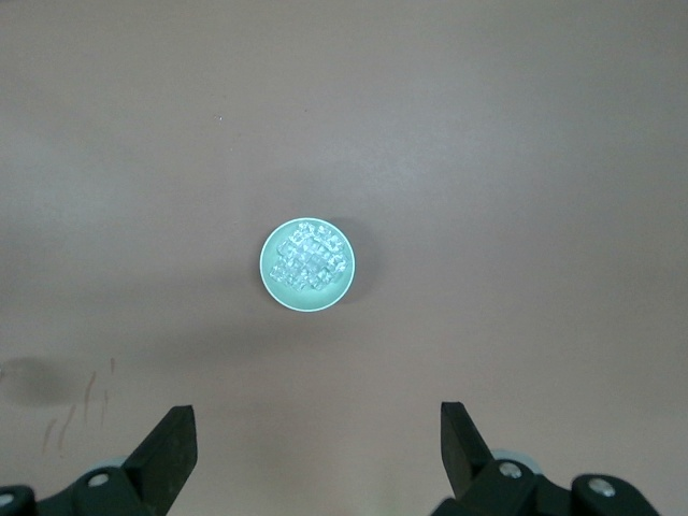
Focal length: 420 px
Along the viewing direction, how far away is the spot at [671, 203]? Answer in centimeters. 64.0 centimeters
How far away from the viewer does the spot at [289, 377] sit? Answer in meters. 0.659 meters
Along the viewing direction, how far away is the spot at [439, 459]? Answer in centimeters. 68.4 centimeters
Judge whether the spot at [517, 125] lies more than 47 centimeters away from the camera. Yes
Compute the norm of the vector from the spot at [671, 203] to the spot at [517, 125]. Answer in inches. 10.8 inches
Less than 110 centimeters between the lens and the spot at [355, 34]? Yes
